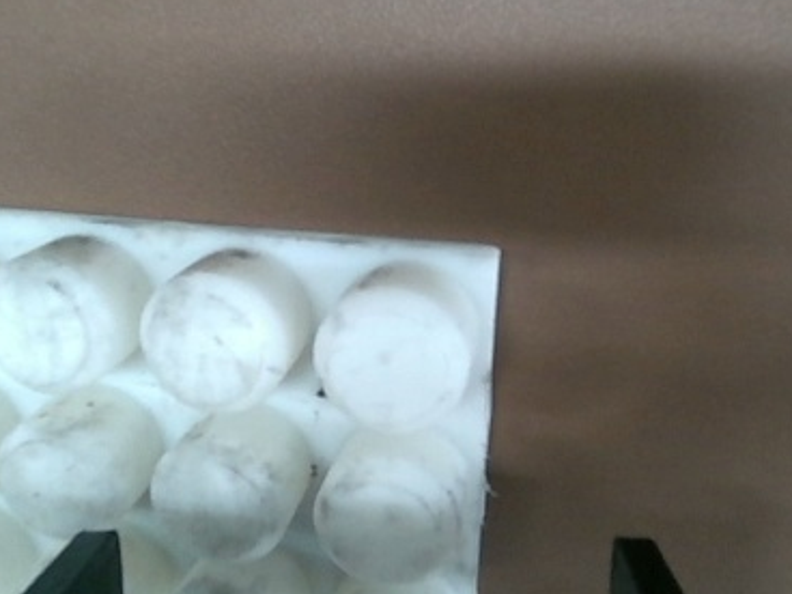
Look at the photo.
Lining the jaws up with the block seen at (255, 401) requires a translation of 20 mm to the left and 35 mm up.
